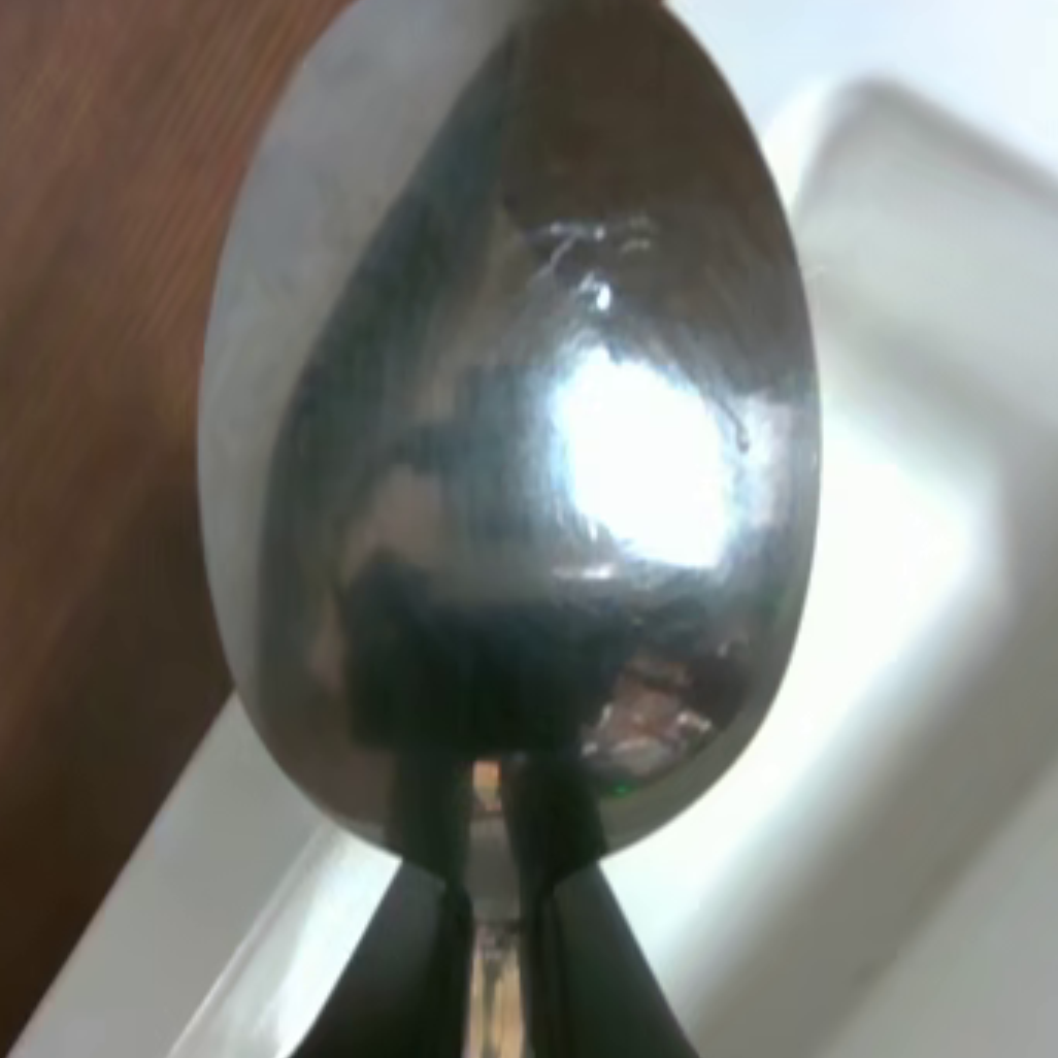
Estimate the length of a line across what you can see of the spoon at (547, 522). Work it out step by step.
True size ≈ 5.1 cm
Endpoints: (205, 522), (815, 522)
Size in the image = 815 − 205 = 610 px
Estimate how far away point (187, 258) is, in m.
0.18
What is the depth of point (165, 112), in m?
0.17
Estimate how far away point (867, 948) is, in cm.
16.0
